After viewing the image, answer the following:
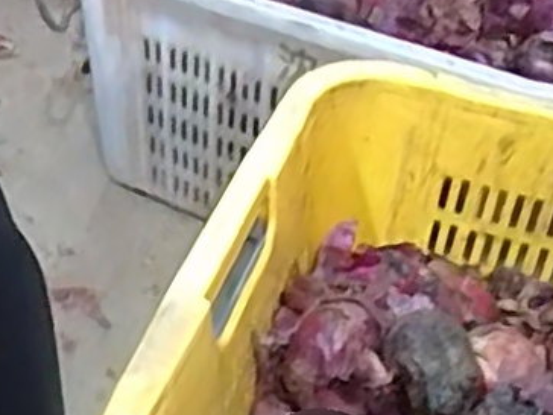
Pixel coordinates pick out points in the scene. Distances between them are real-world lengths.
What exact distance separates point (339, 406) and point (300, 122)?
0.198 meters

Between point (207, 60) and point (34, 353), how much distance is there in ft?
1.707

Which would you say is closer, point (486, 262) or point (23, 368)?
point (23, 368)

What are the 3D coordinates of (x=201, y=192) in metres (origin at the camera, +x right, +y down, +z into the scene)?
(-0.077, -0.015, 0.993)

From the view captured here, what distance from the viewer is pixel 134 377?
480 millimetres

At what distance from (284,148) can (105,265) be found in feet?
1.261

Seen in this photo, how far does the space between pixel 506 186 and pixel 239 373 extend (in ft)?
0.843

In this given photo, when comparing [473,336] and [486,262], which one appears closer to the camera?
[473,336]

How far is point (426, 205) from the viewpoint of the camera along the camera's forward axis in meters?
0.766

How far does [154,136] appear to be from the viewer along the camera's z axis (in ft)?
3.243

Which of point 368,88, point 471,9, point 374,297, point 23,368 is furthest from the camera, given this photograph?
point 471,9

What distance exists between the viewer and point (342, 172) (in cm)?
76.2

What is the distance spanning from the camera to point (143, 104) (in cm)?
96.8

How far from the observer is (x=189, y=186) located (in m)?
0.998

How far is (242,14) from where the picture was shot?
823 millimetres

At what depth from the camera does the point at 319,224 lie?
0.783m

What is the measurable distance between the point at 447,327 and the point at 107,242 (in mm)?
504

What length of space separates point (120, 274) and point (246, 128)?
0.195 m

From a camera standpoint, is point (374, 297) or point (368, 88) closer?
point (374, 297)

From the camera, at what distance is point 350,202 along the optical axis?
77.6 cm

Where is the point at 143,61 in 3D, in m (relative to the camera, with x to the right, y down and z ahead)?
(-0.127, -0.139, 0.929)

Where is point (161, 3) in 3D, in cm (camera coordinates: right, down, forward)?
(-10.2, -18.0, 86.7)

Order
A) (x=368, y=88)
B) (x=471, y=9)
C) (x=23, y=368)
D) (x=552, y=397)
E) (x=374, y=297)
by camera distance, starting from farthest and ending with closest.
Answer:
1. (x=471, y=9)
2. (x=368, y=88)
3. (x=374, y=297)
4. (x=552, y=397)
5. (x=23, y=368)
